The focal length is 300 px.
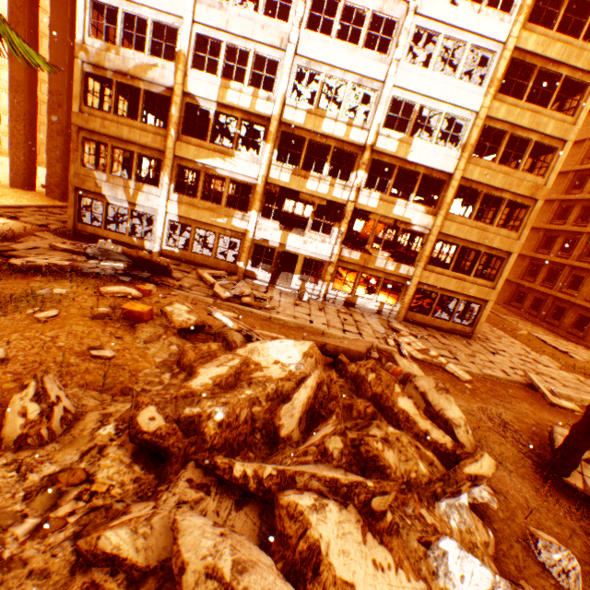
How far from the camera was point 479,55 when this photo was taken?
47.3ft

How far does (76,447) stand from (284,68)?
16.8 metres

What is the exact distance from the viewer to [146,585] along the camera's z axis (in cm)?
246

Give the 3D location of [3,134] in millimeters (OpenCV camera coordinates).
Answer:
(-45033, -24829, 45531)

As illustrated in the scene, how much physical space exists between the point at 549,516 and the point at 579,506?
5.54 feet

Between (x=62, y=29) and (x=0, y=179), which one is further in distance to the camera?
(x=0, y=179)

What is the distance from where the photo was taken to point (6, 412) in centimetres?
392

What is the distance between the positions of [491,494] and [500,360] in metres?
12.1

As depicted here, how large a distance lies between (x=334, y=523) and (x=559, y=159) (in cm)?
2079

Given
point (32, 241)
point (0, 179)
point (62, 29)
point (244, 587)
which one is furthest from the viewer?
point (0, 179)

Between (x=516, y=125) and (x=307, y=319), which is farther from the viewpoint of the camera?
(x=516, y=125)

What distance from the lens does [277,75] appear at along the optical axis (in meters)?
14.7

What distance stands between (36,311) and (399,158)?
16490 mm

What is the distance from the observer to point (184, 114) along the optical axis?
1524 cm

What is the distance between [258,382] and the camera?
5703 mm

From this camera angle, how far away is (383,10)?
45.5 ft

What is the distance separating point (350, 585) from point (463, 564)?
91.7 inches

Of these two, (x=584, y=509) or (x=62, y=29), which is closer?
(x=584, y=509)

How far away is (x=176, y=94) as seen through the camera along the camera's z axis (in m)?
14.8

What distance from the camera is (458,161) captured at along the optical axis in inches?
613

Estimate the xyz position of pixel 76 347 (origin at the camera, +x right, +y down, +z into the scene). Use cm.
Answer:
(-452, 108, 611)

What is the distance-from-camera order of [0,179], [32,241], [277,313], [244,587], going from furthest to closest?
[0,179]
[32,241]
[277,313]
[244,587]

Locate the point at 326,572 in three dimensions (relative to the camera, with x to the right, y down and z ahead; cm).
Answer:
(26, 228, 242)
